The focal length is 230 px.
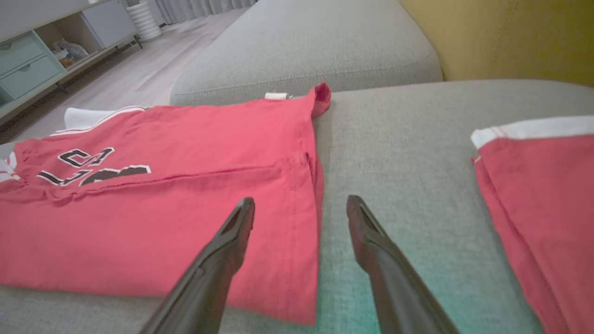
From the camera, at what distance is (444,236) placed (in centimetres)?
12.2

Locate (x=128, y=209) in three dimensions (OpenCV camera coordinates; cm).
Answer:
(-12.1, 1.7, 16.1)

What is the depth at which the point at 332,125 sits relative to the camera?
0.214 meters

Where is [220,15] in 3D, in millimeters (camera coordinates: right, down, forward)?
(-968, -2134, 2803)

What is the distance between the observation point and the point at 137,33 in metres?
2.293

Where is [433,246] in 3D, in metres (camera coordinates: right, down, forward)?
(0.072, 0.032, 0.120)

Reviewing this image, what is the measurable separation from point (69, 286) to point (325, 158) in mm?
186

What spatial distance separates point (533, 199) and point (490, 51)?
32.9 cm

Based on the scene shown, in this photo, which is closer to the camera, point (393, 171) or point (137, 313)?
point (137, 313)

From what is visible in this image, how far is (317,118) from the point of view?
229 mm

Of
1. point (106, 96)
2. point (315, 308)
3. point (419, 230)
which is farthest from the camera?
point (106, 96)

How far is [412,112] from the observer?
0.210m

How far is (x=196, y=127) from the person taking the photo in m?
0.237

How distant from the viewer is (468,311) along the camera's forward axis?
0.098 m

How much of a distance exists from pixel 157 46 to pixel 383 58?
278.2 cm

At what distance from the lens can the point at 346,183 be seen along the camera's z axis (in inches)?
6.22

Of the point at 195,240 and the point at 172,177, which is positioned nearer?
the point at 195,240

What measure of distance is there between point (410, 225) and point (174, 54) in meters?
2.406

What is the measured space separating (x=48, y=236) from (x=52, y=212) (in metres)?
0.029

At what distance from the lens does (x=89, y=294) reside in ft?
0.430

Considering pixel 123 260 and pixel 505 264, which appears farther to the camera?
pixel 123 260

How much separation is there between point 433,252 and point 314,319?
0.069 metres

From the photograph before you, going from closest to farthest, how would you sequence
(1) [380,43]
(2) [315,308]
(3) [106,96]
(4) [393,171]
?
(2) [315,308] → (4) [393,171] → (1) [380,43] → (3) [106,96]
